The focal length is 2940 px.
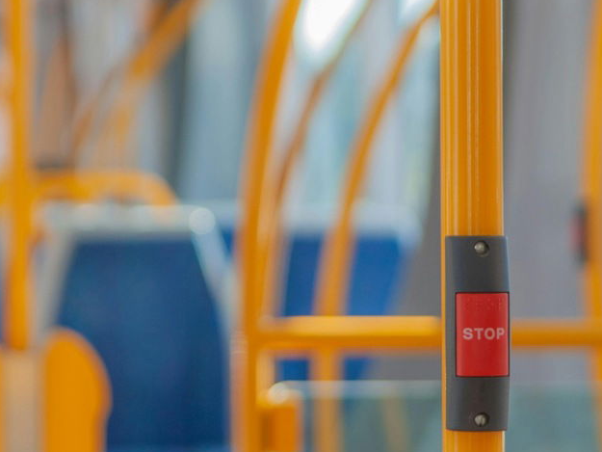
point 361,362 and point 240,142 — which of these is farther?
point 240,142

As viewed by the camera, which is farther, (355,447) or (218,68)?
(218,68)

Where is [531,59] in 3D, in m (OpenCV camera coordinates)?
(0.44, -0.32, 5.65)

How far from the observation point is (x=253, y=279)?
11.6 feet

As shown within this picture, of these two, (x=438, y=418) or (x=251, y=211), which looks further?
(x=251, y=211)

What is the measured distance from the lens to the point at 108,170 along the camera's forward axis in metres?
12.7

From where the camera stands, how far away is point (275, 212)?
4.22 metres

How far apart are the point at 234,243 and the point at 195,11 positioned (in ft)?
10.2

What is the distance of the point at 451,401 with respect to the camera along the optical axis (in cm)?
187

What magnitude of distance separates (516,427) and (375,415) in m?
0.23

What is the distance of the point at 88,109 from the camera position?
12.3 metres

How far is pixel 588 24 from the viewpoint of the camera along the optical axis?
5576mm

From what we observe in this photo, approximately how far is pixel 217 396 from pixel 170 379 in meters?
0.11

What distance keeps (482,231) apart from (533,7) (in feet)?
12.7

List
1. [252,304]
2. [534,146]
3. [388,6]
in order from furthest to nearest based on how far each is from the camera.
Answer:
[388,6] → [534,146] → [252,304]

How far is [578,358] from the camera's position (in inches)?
223

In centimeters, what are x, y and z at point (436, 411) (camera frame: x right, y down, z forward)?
(14, 19, 296)

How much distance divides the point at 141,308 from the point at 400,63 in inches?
79.7

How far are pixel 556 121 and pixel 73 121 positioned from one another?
9.36m

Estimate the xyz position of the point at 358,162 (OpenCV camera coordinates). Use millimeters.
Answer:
(99, -109, 5022)

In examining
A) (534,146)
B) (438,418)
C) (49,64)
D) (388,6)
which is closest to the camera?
(438,418)

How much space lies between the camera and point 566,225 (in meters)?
5.62

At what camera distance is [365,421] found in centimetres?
318
